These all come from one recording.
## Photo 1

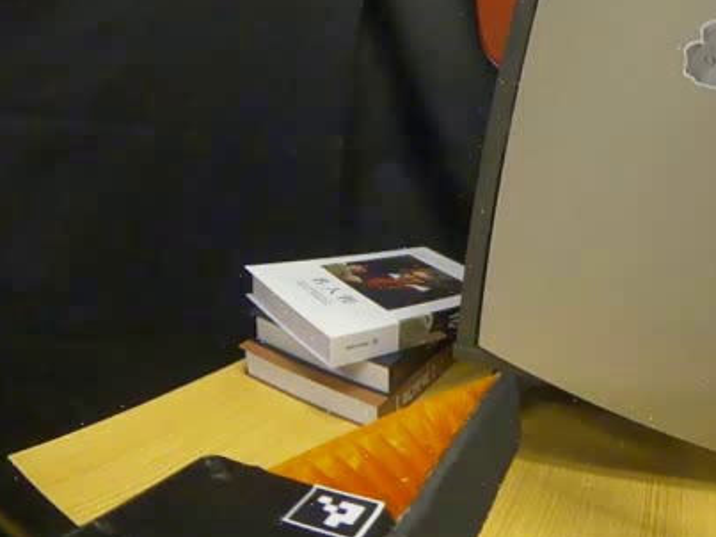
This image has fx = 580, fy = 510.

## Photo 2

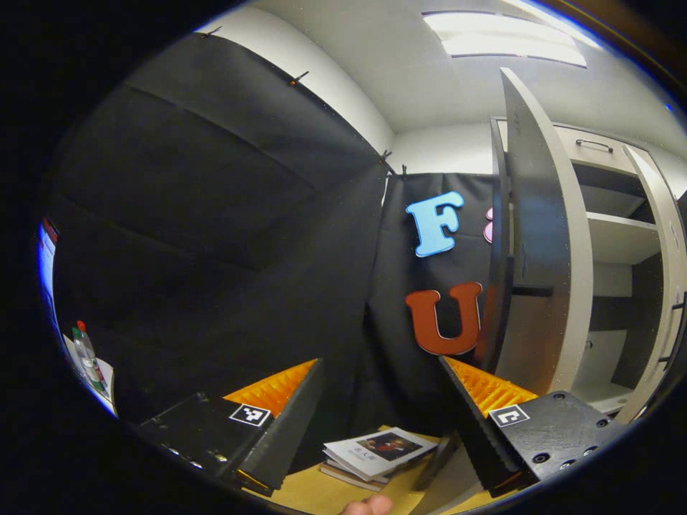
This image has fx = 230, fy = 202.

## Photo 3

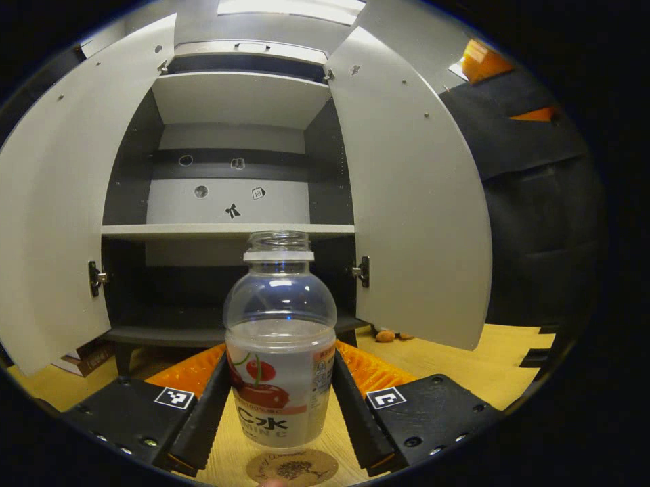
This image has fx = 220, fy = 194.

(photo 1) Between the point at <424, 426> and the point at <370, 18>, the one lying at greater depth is the point at <370, 18>.
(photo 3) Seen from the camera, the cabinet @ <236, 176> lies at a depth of 57.3 centimetres.
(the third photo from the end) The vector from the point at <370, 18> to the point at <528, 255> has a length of 81.2 centimetres.
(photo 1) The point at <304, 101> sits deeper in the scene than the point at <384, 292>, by 32.8 centimetres.
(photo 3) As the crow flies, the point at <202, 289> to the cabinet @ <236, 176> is 38.2 centimetres.
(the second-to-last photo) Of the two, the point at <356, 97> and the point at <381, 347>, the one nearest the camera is the point at <381, 347>.
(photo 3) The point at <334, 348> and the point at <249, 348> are 4.7 centimetres apart.
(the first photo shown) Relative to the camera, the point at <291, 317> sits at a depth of 61.8 centimetres.
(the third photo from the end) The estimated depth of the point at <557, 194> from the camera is 39.1 centimetres.
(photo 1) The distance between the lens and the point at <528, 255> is 42.5 centimetres.
